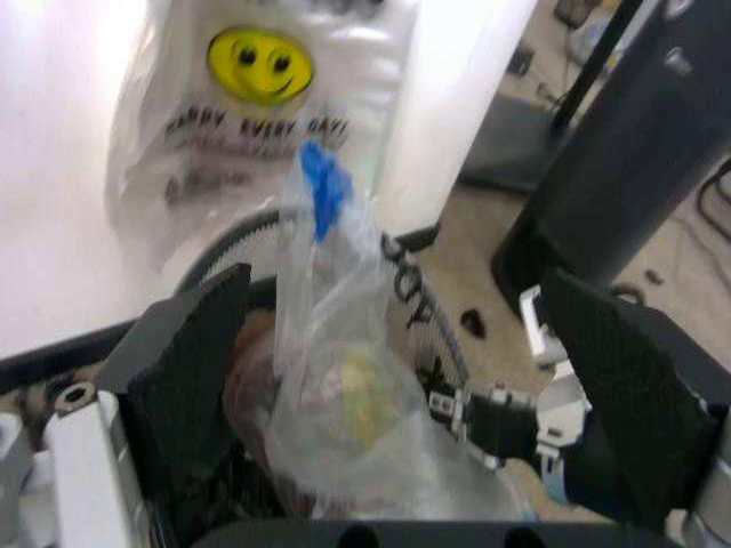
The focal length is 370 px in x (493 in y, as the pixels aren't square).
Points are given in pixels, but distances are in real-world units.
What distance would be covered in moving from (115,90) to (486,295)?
80.8cm

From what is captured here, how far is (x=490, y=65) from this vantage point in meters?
0.660

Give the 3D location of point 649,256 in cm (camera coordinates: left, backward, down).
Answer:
(-98.9, -127.6, -5.4)

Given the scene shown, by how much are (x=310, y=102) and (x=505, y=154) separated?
3.051 ft

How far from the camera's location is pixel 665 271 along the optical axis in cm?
126.1

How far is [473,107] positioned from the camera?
0.714 meters

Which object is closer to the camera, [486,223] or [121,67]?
[121,67]

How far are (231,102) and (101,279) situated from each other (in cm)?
24.9

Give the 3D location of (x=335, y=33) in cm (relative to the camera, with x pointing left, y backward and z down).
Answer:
(3.1, -39.8, -19.7)

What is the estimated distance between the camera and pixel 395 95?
47.2 centimetres

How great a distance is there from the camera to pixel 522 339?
2.894 feet

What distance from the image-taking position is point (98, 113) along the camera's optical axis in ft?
1.177

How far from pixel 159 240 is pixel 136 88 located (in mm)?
170

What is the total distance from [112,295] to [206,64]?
281 millimetres

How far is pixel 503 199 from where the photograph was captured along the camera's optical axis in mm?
1181

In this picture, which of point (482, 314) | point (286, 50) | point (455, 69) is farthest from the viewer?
point (482, 314)

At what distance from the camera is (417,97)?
1.959ft

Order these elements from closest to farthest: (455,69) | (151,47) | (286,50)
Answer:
(151,47) < (286,50) < (455,69)

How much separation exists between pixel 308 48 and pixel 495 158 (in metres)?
0.904

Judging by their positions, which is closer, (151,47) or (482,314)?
(151,47)

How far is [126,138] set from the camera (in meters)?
0.344

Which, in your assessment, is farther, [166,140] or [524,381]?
[524,381]

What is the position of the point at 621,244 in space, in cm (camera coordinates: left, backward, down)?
(-53.3, -76.1, -5.0)
